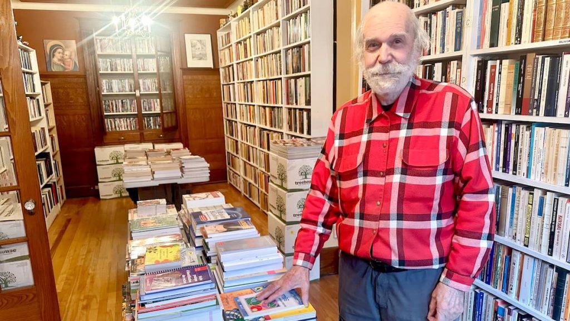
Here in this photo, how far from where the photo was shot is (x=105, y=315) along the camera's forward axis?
2420 mm

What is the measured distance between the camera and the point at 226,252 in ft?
4.64

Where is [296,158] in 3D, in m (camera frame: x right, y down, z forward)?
(0.08, -0.02, 2.60)

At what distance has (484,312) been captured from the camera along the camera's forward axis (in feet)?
5.76

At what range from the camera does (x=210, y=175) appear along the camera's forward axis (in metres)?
6.15

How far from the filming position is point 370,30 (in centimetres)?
107

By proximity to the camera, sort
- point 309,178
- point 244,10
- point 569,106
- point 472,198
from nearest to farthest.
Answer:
point 472,198 → point 569,106 → point 309,178 → point 244,10

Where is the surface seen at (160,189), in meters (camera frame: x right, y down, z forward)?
(-1.11, 0.26, 3.22)

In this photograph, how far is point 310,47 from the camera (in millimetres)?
3061

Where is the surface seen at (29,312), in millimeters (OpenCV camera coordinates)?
(-1496, 889, 2105)

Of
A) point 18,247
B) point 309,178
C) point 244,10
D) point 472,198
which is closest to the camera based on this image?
point 472,198

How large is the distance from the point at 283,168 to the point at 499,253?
4.81ft

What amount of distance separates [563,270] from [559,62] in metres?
0.81

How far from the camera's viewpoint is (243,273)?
1392 mm

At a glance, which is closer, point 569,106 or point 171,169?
point 569,106

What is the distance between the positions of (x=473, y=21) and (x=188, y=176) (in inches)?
96.1

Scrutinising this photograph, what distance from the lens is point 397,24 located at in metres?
1.03

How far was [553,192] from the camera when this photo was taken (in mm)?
1430

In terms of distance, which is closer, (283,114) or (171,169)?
(171,169)

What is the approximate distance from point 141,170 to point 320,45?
1.89m

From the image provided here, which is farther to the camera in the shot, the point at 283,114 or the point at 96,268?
the point at 283,114

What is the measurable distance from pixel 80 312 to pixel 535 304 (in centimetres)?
266

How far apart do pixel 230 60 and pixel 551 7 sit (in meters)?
4.50
